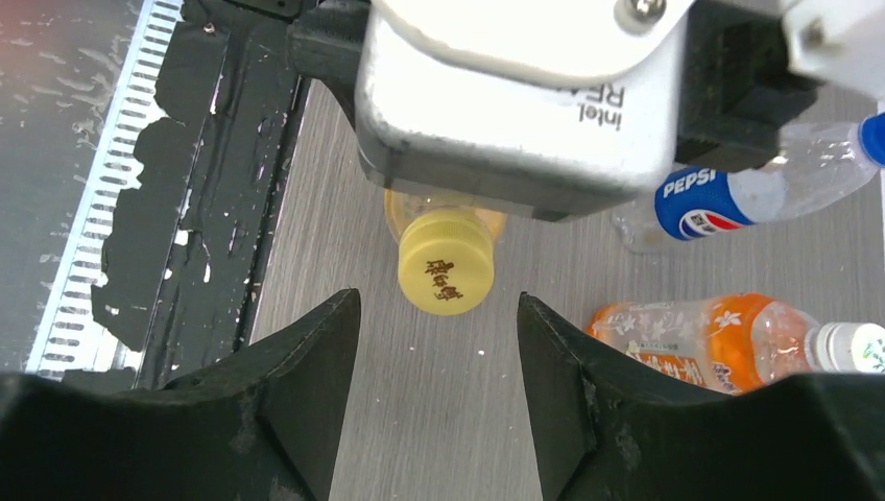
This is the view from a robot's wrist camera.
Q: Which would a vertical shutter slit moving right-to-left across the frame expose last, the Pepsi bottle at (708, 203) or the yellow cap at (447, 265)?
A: the yellow cap
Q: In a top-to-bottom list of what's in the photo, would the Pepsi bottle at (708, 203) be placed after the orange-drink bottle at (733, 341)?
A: no
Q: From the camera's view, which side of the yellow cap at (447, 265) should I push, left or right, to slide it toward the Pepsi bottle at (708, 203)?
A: left
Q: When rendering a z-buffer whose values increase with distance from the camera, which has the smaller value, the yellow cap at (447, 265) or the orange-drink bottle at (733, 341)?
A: the yellow cap
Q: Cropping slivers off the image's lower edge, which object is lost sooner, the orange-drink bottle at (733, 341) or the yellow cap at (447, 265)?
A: the orange-drink bottle
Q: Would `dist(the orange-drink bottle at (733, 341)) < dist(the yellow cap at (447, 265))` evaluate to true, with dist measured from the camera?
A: no
